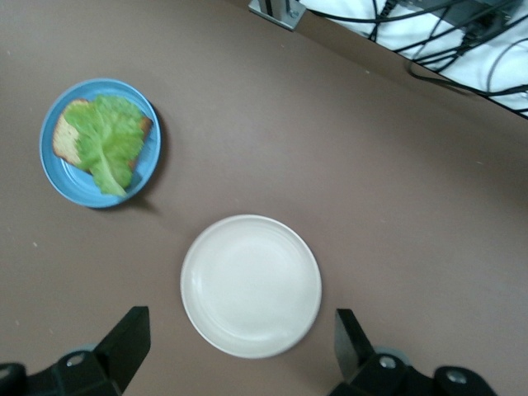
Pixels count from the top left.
Swinging the camera to the right, is the lettuce leaf lost from view later or earlier than the middle of the current shot?
a. earlier b. later
Answer: a
If this photo were rotated 180 degrees, would the lettuce leaf end up right of centre?
a. no b. yes
Answer: b
